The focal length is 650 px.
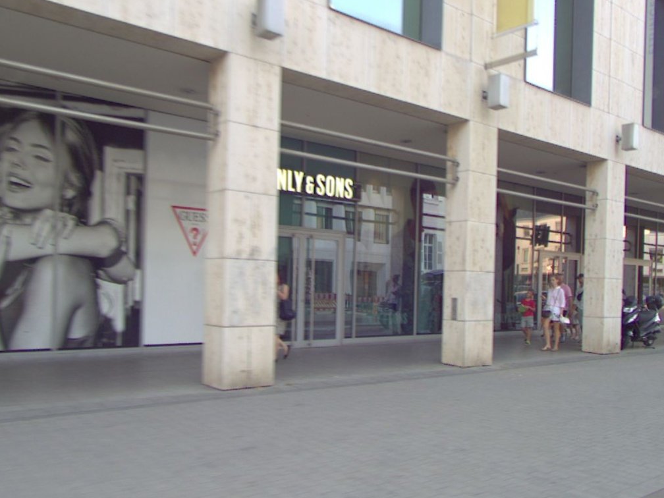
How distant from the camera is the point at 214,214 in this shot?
8.66m

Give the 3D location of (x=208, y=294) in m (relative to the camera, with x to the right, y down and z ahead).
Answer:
(-1.67, 0.59, 8.69)

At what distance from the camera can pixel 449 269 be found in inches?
470

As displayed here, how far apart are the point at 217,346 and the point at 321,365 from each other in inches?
108

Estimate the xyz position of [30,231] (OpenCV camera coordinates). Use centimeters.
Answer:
(-467, -26, 991)

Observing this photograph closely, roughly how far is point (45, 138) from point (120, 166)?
1.27 m

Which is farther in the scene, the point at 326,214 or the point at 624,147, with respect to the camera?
the point at 326,214

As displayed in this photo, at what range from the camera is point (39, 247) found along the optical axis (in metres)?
9.98

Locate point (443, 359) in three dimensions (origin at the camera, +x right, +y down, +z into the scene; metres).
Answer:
(2.03, 1.97, 12.00)

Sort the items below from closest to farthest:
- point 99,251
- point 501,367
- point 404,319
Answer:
point 99,251 < point 501,367 < point 404,319

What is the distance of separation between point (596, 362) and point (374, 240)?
105 feet

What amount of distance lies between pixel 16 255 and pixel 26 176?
1.19m

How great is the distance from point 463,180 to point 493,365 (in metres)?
3.21

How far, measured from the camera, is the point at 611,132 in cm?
1508

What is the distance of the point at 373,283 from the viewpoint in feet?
150

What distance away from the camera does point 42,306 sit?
393 inches

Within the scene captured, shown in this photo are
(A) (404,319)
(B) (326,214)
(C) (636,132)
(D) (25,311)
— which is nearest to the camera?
(D) (25,311)

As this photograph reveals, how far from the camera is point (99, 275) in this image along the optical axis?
1056 centimetres

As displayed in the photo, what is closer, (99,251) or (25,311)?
(25,311)

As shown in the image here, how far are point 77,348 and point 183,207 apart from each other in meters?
3.00

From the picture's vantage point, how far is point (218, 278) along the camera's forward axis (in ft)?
28.0

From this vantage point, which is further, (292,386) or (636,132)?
(636,132)

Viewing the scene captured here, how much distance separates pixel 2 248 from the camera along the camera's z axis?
31.6 ft
